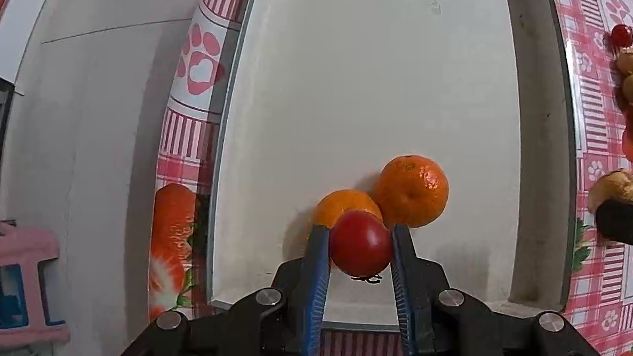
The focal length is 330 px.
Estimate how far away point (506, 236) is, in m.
0.197
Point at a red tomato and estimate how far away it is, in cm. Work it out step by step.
Location: (359, 239)
Edge pixels: (335, 223), (385, 266)
Span in pixels = √((385 - 335)² + (266 - 223)²) = 66 px
Actual span ≈ 2.4 cm
Distance from the camera = focal length · actual span / span in pixels = 330 · 2.4 / 66 = 12.0 cm
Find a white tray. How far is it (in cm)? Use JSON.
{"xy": [398, 30], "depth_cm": 21.8}
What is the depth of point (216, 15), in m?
0.198
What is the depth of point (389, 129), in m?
0.205
